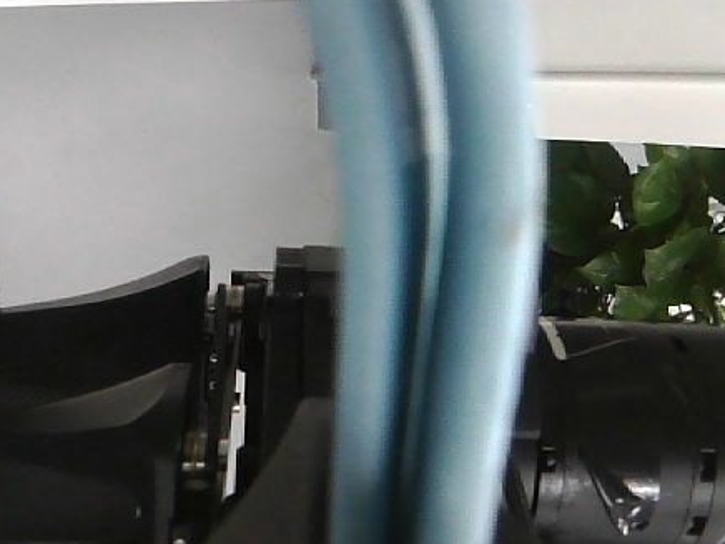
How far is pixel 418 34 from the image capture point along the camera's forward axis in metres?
0.070

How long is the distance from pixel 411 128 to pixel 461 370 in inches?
0.85

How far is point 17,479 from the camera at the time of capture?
10.8cm

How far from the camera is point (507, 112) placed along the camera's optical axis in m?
0.070

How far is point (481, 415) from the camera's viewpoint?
72 mm

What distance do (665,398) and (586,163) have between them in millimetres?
1270

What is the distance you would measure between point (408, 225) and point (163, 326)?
0.504 ft

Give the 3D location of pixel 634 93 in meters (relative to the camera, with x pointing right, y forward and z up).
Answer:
(0.370, 1.119, 0.242)

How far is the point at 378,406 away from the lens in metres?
0.074

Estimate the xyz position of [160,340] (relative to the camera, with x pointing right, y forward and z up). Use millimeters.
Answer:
(-53, 215, -18)

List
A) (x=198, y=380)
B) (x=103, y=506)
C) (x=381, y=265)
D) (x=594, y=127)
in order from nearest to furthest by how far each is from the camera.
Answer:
(x=381, y=265), (x=103, y=506), (x=198, y=380), (x=594, y=127)

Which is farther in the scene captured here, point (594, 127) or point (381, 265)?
point (594, 127)

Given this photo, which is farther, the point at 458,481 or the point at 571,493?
the point at 571,493

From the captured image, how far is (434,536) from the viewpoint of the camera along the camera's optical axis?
0.072 metres

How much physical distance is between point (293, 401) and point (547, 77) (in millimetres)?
1061

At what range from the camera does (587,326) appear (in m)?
0.199

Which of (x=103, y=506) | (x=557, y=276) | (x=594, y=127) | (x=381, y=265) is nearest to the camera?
(x=381, y=265)

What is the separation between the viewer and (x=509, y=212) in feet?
0.229

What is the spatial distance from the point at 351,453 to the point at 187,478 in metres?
0.092

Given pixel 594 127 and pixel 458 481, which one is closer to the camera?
pixel 458 481

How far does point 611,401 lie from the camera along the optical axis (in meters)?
0.186

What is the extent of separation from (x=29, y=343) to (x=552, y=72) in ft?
3.471

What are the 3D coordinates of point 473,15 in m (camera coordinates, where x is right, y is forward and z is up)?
(0.009, 0.070, 0.022)
